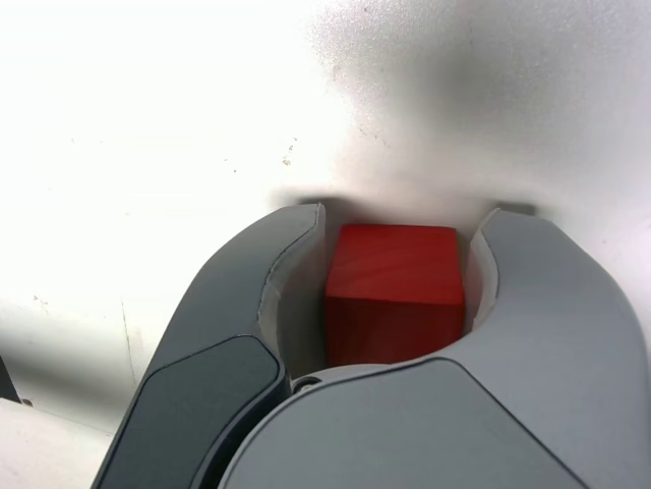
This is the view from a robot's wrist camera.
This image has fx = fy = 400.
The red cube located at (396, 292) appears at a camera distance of 11 cm.
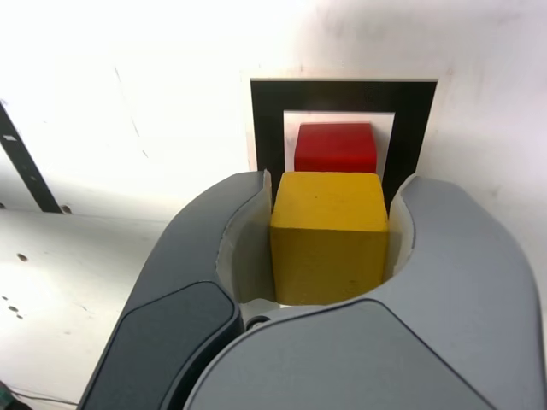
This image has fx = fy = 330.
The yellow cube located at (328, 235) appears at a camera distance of 11 cm.
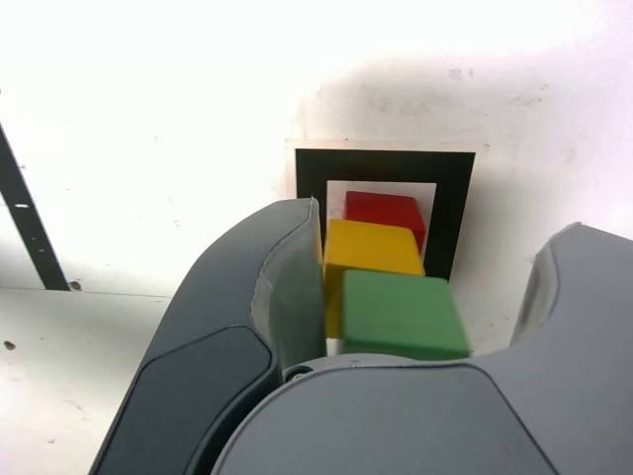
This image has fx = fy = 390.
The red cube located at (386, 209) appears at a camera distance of 20 cm.
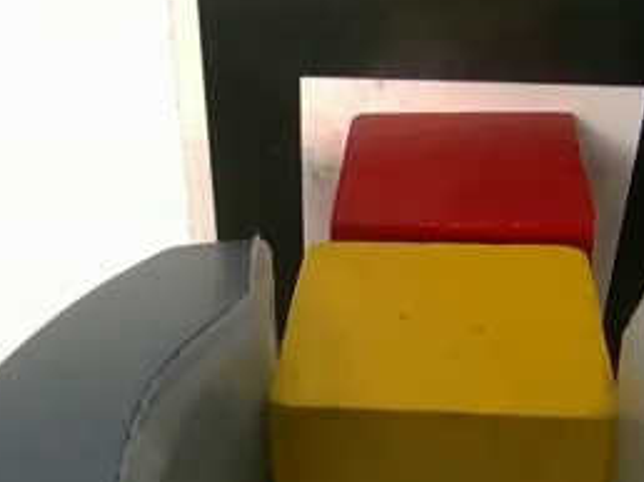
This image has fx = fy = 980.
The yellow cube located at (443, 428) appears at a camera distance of 11 cm.
